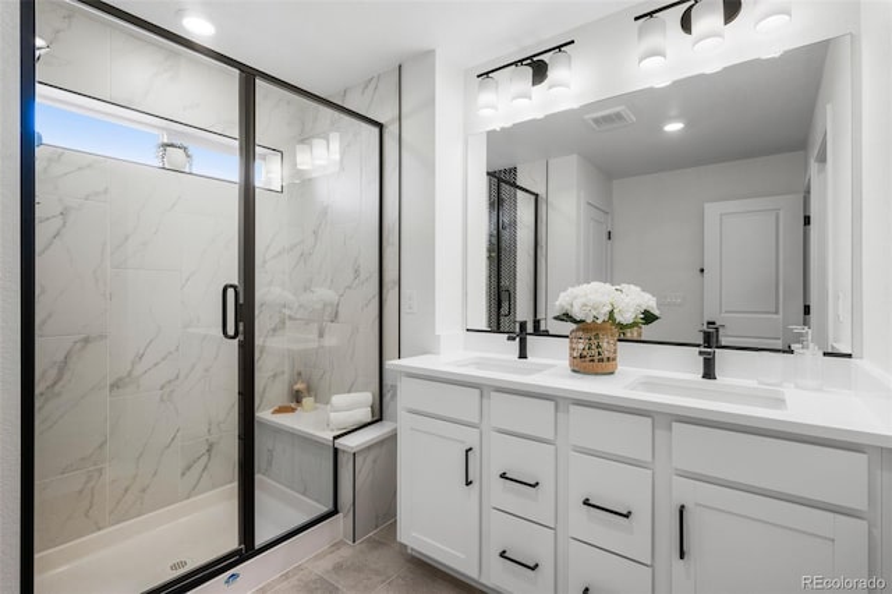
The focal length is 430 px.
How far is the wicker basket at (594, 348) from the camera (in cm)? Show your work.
Edges: (593, 322), (593, 375)
Physical size ≈ 20.9 cm
Size in the image = 375 - 322 = 53 px
Distance from the camera = focal length * physical size / size in the image = 430 * 20.9 / 53 = 169.6 cm
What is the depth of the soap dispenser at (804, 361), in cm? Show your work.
Edges: (806, 326), (806, 389)
Physical size ≈ 21.7 cm
Size in the image = 389 - 326 = 63 px
Distance from the camera = focal length * physical size / size in the image = 430 * 21.7 / 63 = 148.1 cm
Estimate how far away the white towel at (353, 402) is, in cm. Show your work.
Edges: (328, 404), (373, 399)
Physical size ≈ 24.2 cm
Size in the image = sqrt((373 - 328)^2 + (404 - 399)^2) = 45 px
Distance from the camera = focal length * physical size / size in the image = 430 * 24.2 / 45 = 231.2 cm
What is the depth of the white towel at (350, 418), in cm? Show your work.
Edges: (328, 422), (372, 415)
Physical size ≈ 24.0 cm
Size in the image = sqrt((372 - 328)^2 + (422 - 415)^2) = 45 px
Distance from the camera = focal length * physical size / size in the image = 430 * 24.0 / 45 = 229.3 cm
